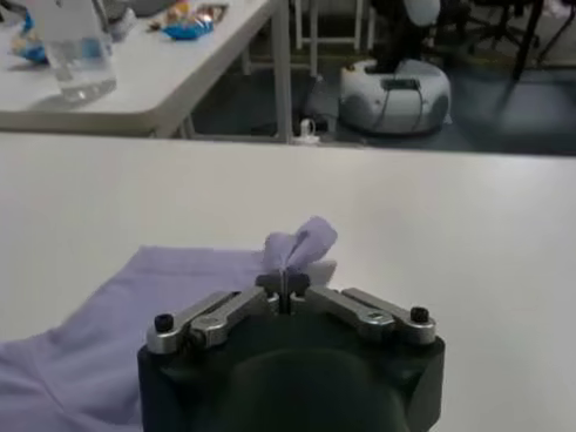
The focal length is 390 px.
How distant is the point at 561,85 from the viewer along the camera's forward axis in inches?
96.46

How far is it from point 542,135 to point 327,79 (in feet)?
4.554

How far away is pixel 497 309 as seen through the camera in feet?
0.701

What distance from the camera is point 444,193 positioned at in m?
0.300

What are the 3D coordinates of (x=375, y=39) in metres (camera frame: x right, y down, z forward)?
(0.713, -1.430, 3.148)

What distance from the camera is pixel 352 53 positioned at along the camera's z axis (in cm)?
316.0

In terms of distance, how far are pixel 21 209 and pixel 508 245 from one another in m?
0.363

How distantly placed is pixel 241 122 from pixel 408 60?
38.69 inches

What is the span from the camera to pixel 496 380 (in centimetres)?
18.2

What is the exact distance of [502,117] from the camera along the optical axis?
214.4 centimetres

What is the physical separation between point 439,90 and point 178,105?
1.680m

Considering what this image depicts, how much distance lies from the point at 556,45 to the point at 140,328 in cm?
381.0

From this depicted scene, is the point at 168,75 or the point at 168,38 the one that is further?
the point at 168,38

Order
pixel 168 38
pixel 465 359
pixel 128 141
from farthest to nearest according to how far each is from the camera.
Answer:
1. pixel 168 38
2. pixel 128 141
3. pixel 465 359

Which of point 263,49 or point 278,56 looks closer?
point 278,56

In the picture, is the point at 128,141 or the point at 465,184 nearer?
the point at 465,184

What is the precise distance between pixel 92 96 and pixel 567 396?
21.29 inches

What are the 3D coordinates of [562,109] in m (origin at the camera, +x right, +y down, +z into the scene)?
(1.565, -0.605, 2.187)

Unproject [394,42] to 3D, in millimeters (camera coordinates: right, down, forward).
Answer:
(535, -866, 1944)

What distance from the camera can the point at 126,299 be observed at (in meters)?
0.234

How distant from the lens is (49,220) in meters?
0.298

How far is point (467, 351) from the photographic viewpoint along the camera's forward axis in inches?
7.66

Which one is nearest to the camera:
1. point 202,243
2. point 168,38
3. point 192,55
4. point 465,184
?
point 202,243
